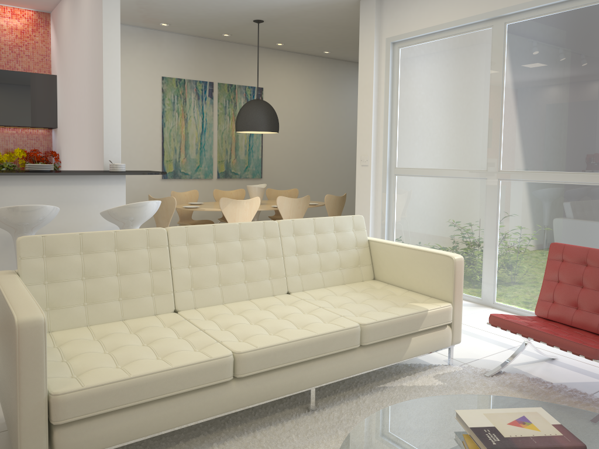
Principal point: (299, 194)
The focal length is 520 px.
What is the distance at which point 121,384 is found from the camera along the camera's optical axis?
6.86 ft

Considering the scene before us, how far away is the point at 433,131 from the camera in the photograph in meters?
5.34

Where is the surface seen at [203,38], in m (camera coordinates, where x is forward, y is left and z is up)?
(7.93, 1.47, 2.39)

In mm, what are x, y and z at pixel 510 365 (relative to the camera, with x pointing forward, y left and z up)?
(3437, -1400, -1137)

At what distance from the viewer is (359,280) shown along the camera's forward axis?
380 centimetres

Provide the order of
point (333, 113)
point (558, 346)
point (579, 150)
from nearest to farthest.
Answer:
point (558, 346) < point (579, 150) < point (333, 113)

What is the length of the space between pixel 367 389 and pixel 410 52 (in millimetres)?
3762

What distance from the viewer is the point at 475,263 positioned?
16.3 feet

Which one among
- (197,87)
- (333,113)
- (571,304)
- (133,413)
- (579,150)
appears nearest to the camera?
(133,413)

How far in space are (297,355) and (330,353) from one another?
0.71ft

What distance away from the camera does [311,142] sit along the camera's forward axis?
9.24 meters

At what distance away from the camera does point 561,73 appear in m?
4.24

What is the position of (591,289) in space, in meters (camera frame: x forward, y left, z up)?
(3.18, -1.79, -0.58)

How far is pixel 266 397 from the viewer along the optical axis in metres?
2.52

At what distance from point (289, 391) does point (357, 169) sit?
377cm

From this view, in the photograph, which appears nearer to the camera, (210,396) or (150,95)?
(210,396)

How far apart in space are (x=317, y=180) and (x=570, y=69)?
219 inches

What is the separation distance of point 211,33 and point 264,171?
2.36 metres

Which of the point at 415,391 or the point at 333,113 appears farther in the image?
the point at 333,113

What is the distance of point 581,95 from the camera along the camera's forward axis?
4.11 metres

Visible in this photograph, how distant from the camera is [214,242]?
3228mm

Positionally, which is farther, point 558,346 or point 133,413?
point 558,346

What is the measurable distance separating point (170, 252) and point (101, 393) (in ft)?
3.58
